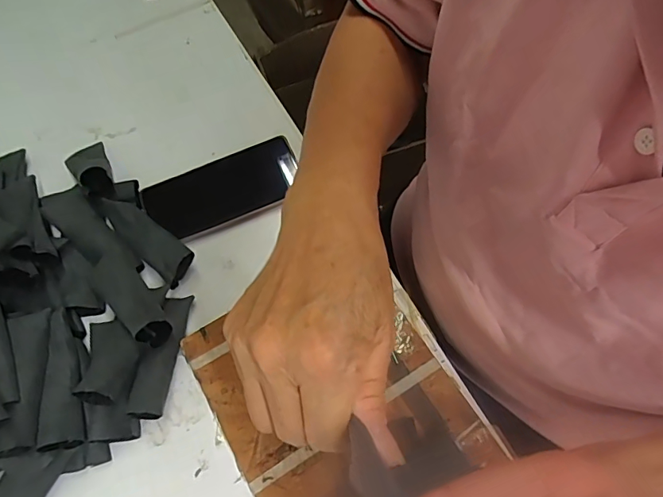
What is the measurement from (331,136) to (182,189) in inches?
11.16

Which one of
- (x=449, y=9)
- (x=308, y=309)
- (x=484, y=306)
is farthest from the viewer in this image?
(x=484, y=306)

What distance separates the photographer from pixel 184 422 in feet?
1.254

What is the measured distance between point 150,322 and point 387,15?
11.07 inches

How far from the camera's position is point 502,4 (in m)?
0.227

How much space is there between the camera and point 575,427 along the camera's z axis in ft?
1.110

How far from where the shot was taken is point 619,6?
0.188 metres

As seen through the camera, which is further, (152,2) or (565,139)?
(152,2)

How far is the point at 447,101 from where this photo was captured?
28.5 centimetres

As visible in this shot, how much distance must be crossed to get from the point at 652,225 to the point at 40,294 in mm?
451

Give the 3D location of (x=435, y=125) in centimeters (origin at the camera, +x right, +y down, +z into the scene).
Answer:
(7.0, -8.4, 30.6)

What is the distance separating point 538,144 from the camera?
0.779 feet

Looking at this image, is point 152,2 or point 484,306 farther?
point 152,2

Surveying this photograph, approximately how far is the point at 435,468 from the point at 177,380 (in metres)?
0.226

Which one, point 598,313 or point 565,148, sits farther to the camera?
point 598,313

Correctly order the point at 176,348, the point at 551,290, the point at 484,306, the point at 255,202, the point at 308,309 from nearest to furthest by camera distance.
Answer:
the point at 308,309 < the point at 551,290 < the point at 484,306 < the point at 176,348 < the point at 255,202

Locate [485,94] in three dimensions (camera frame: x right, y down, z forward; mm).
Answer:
(88, -88, 259)

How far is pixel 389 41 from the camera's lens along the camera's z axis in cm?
29.6

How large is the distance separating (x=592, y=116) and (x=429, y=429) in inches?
10.17

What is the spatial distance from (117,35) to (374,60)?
44.7cm

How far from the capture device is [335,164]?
0.229m

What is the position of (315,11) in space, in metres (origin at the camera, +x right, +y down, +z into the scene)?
(-0.048, -0.693, 1.322)

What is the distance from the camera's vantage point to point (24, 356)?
1.122ft
